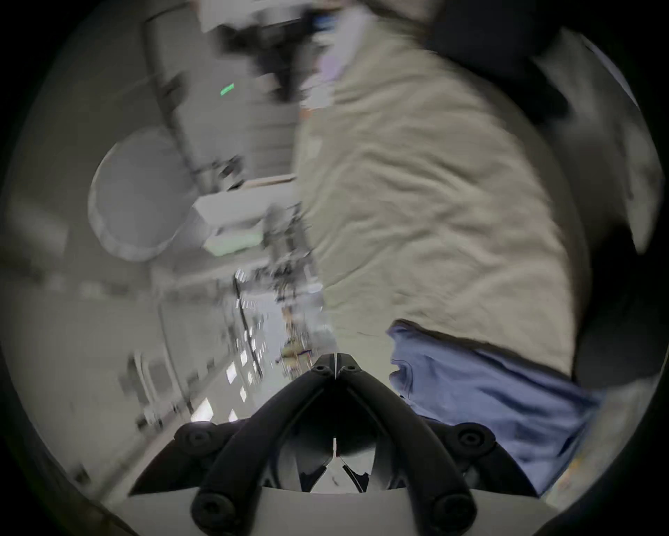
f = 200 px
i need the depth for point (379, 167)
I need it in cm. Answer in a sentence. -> The depth of point (379, 167) is 40.3 centimeters.
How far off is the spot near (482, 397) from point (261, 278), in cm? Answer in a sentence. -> As the crow flies, point (261, 278) to the spot near (482, 397) is 832.5 centimeters.
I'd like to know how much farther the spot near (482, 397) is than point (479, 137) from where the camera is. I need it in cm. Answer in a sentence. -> Seen from the camera, the spot near (482, 397) lies further off than point (479, 137) by about 5.1 centimeters.
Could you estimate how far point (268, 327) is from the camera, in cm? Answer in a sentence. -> Point (268, 327) lies at roughly 747.4 centimeters from the camera.
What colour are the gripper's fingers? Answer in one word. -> Black
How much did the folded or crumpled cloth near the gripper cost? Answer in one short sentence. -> The photo can't show what the cloth cost.
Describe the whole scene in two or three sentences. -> A wide-angle view from behind a gripper shows a surface covered in wrinkled beige fabric, with a bluish piece of cloth lying on it. To the left is a blurry, tilted view of a large room with a pale round shape, assorted equipment and bright lights. Dark shapes appear along the right side.
